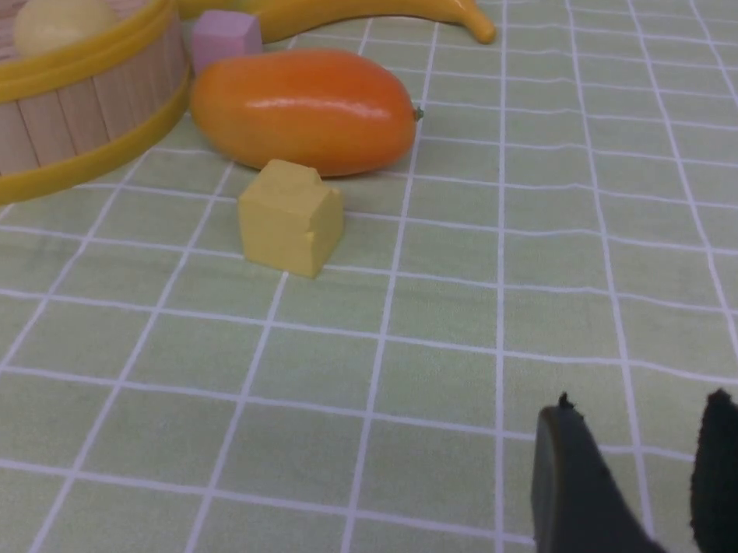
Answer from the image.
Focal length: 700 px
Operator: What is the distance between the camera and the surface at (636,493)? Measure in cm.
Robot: Approx. 23.6 centimeters
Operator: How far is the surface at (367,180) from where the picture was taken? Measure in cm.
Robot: Approx. 36.9 centimeters
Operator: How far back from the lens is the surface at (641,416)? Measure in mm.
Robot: Approx. 259 millimeters
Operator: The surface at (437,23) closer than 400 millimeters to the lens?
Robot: Nope
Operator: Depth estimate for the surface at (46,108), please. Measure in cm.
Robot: Approx. 33.2 centimeters
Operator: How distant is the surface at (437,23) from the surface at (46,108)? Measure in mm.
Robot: Approx. 287 millimeters
